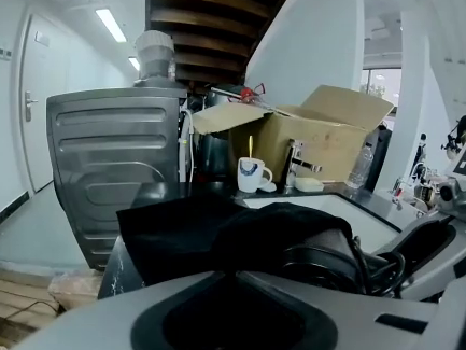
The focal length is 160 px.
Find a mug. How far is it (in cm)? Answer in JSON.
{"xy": [251, 168], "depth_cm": 45.5}
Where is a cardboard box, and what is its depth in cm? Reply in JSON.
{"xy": [335, 138], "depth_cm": 60.0}
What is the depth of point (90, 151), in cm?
46.4
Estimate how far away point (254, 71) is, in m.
1.96
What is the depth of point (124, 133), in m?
0.49
